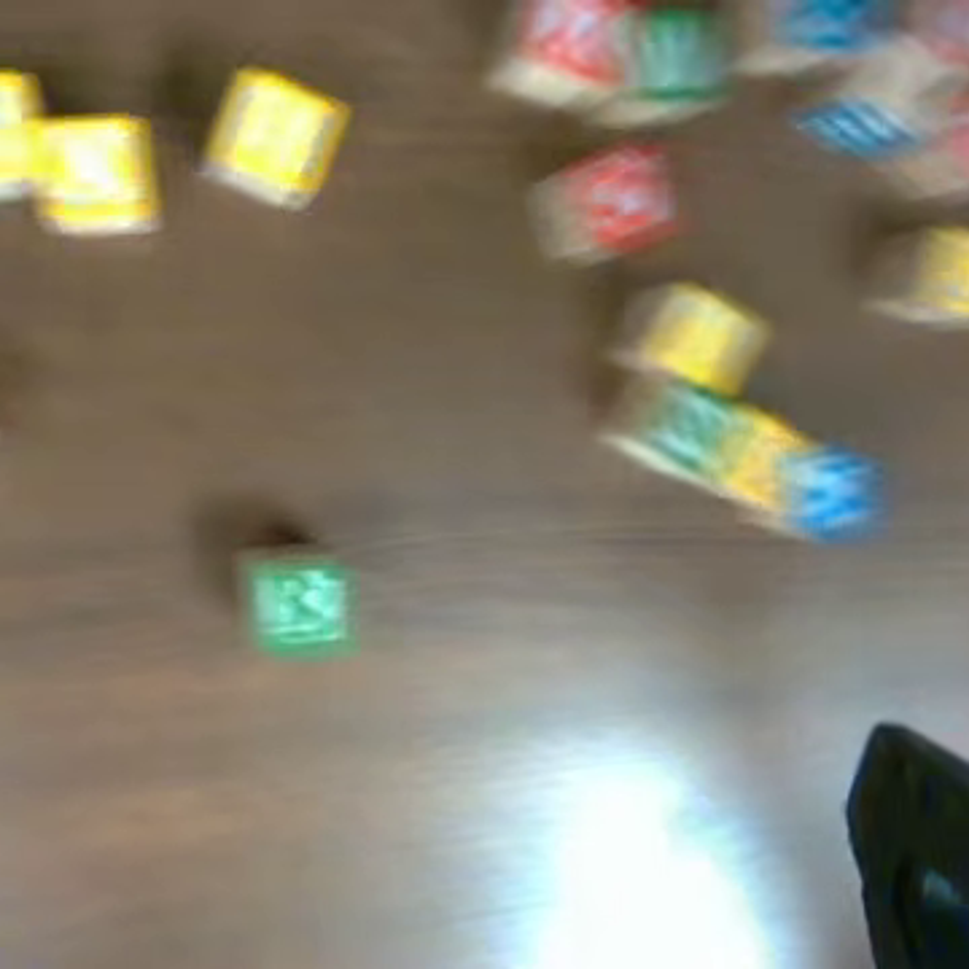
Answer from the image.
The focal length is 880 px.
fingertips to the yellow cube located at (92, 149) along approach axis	8.5 inches
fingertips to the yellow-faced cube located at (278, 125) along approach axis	9.2 inches
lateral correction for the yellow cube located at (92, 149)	left
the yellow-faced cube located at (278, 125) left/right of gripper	left
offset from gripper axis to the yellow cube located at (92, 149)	3.3 inches left and 1.9 inches up
